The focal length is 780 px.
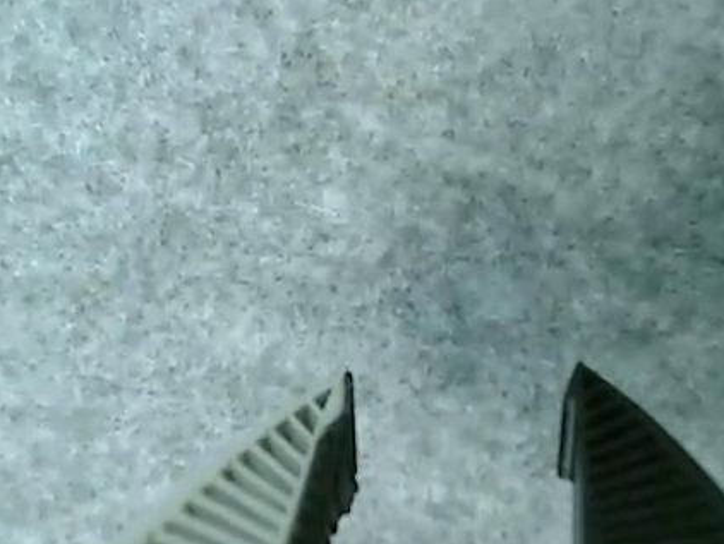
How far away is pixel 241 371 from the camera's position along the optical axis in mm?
141

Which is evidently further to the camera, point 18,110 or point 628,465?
point 18,110

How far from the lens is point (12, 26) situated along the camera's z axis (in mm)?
139

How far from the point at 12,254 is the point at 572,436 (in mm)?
104

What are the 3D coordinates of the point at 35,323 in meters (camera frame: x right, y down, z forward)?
(-0.059, 0.009, 0.148)

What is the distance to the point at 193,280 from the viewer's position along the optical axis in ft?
0.46

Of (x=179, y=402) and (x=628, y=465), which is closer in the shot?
(x=628, y=465)

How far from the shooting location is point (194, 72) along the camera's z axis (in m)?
0.13

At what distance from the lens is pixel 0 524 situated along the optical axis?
15.6cm

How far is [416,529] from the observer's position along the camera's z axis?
138mm

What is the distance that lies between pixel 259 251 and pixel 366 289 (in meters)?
0.02

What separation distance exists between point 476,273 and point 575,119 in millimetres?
30

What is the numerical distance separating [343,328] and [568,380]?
0.04 m

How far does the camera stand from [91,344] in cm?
14.6

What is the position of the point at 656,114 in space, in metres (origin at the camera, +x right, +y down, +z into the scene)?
(0.046, -0.024, 0.117)

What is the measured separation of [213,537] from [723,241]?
0.282 ft

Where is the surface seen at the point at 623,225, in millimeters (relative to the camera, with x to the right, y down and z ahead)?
(42, -7, 122)

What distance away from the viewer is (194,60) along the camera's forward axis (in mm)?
132

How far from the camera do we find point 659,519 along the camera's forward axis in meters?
0.09

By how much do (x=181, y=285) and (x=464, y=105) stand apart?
0.193 ft
